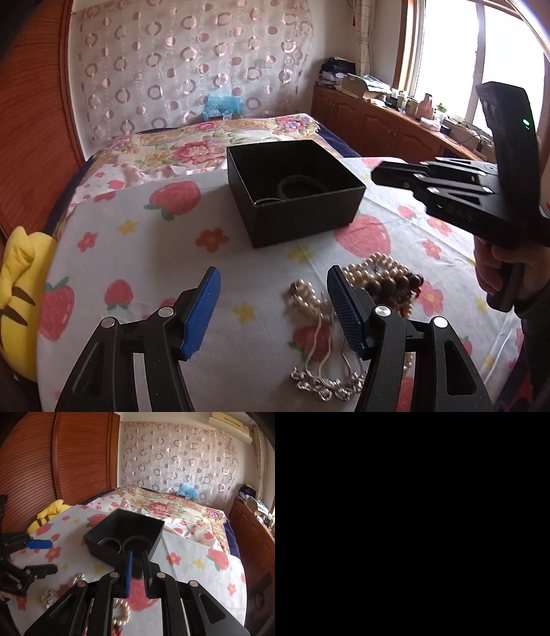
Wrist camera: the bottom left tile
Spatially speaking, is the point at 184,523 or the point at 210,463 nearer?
the point at 184,523

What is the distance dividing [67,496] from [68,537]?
30.32 inches

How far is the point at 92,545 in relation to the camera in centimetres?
18.6

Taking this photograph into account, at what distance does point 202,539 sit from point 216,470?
61.69 inches

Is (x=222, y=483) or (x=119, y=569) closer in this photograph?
(x=119, y=569)

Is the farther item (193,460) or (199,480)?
(199,480)

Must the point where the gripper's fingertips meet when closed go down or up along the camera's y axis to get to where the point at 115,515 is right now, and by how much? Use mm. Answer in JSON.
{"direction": "up", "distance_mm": 70}

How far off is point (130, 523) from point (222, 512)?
4.247ft

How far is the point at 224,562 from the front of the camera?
0.202 m

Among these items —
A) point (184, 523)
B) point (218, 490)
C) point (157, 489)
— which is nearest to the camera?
point (184, 523)

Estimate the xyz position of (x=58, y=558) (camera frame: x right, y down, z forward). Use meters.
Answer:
(-0.193, 0.073, 0.198)

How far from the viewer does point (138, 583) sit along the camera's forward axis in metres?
0.176

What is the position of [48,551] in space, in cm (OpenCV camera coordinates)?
(-23.9, 6.4, 20.7)

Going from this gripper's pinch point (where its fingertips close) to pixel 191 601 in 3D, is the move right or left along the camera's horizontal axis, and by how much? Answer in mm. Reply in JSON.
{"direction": "right", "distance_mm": 36}

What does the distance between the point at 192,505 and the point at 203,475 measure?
36.24 inches

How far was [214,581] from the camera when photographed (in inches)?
6.51

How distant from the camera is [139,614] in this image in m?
0.128

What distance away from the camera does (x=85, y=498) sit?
40.07 inches

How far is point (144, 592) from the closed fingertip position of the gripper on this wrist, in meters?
0.084

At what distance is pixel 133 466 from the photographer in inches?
75.60

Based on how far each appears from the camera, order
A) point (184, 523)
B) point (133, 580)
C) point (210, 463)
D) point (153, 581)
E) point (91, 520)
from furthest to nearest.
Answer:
1. point (210, 463)
2. point (184, 523)
3. point (91, 520)
4. point (133, 580)
5. point (153, 581)

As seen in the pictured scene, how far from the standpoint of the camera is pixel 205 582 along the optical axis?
0.169m

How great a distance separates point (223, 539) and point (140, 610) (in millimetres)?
934

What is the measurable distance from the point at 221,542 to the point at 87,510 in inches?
37.45

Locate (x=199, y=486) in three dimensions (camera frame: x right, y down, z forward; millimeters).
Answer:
(1144, -756, 1604)

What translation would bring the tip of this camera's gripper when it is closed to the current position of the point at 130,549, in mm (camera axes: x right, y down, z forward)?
(-17, 11, 107)

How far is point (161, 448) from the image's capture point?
4.878ft
